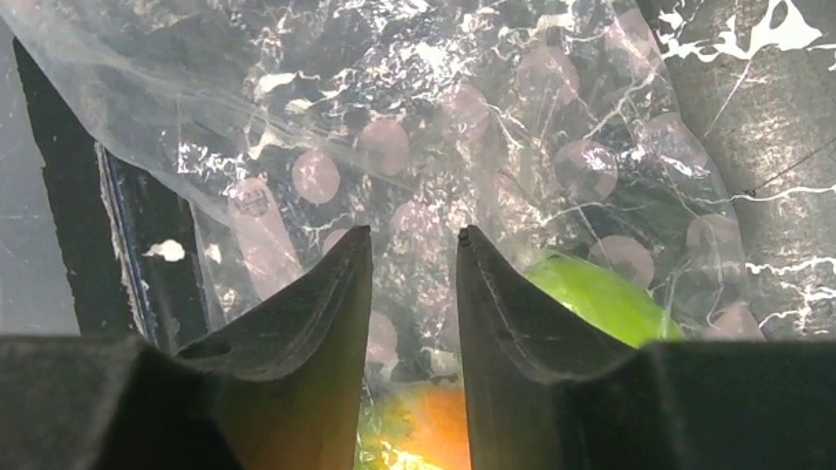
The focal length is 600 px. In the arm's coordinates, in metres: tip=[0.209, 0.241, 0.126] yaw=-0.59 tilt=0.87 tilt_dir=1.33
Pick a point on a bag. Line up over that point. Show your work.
Bag: pixel (358, 30)
Going straight down, the gripper lands at: (512, 186)
Offset right in the image ~ -0.072 m
Offset up in the image ~ 0.070 m
Image right, in the arm's axes = (cos(yaw), sin(yaw)) = (cos(-0.59), sin(-0.59)) = (0.831, -0.556)
Image up, in the arm's axes = (-sin(yaw), cos(yaw)) = (0.556, 0.831)
Move = offset right * image right + offset up * image up = -0.072 * (0.831, -0.556) + 0.070 * (0.556, 0.831) = (-0.021, 0.098) m
Goal = tip + move = (0.209, 0.241) + (-0.021, 0.098) = (0.188, 0.339) m
Distance to move = sqrt((-0.021)**2 + 0.098**2) = 0.100 m
Lined up to begin with (within 0.02 m)? 0.100 >= 0.02, so no
